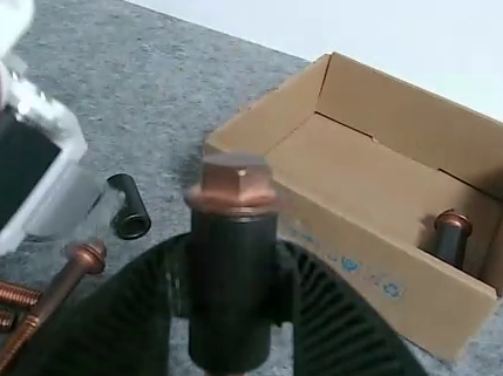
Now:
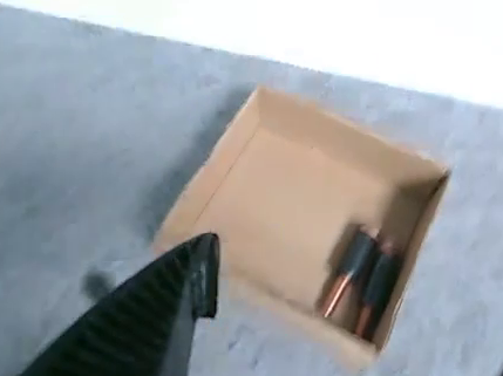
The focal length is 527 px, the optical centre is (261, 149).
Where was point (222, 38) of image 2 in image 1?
[283, 43]
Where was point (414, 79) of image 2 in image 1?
[480, 111]
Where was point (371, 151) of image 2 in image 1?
[448, 132]
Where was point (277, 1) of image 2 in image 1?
out of view
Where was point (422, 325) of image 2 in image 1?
out of view
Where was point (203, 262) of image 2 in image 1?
on the gripper
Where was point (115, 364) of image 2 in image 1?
on the gripper
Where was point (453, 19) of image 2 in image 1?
out of view
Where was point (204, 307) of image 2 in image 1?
on the gripper
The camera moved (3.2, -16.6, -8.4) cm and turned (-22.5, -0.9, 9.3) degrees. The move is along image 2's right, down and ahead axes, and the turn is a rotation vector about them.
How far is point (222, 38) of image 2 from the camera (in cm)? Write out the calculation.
In image 1: (283, 43)
Lens distortion: small
Without the rotation = (283, 43) rotated by (22.5, 0.9, -9.3) degrees = (256, -207)
Parallax in y = -207 − 38 = -245 px
Pixels from centre = -207 − 149 = -356 px
Depth = (focal length × move down − pixels from centre × move ahead) ÷ parallax = (527 × (-16.6) − (-356) × (-8.4)) ÷ (-245) = (-8748.2 − 2990.4) ÷ (-245) = -11738.6 ÷ (-245) = 47.9 cm
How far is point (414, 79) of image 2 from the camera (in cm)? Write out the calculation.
In image 1: (480, 111)
Lens distortion: small
Without the rotation = (480, 111) rotated by (22.5, 0.9, -9.3) degrees = (491, -159)
Parallax in y = -159 − 79 = -238 px
Pixels from centre = -159 − 149 = -308 px
Depth = (focal length × move down − pixels from centre × move ahead) ÷ parallax = (527 × (-16.6) − (-308) × (-8.4)) ÷ (-238) = (-8748.2 − 2587.2) ÷ (-238) = -11335.4 ÷ (-238) = 47.6 cm
